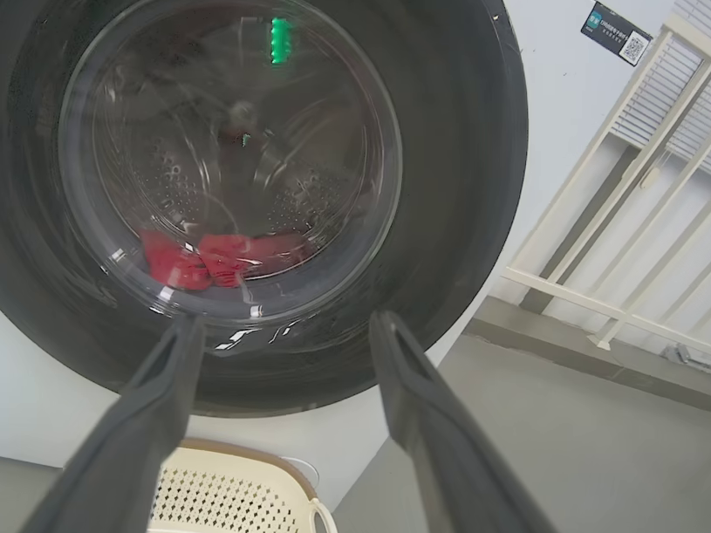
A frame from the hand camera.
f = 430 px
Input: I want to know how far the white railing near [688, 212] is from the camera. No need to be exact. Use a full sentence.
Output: The distance between the camera and the white railing near [688, 212] comes out to 156 centimetres.
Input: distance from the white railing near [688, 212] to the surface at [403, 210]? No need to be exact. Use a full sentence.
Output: The 3D distance between the white railing near [688, 212] and the surface at [403, 210] comes to 159 centimetres.
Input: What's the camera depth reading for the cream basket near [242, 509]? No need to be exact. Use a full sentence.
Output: The cream basket near [242, 509] is at a depth of 54 centimetres.
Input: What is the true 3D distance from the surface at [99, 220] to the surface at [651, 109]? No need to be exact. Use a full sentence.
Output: As the crow flies, the surface at [99, 220] to the surface at [651, 109] is 151 centimetres.
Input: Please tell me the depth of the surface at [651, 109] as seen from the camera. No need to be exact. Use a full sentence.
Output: The distance between the lens and the surface at [651, 109] is 133 centimetres.
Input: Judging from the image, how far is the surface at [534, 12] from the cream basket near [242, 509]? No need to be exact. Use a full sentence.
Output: From the surface at [534, 12] to the cream basket near [242, 509] it is 62 centimetres.
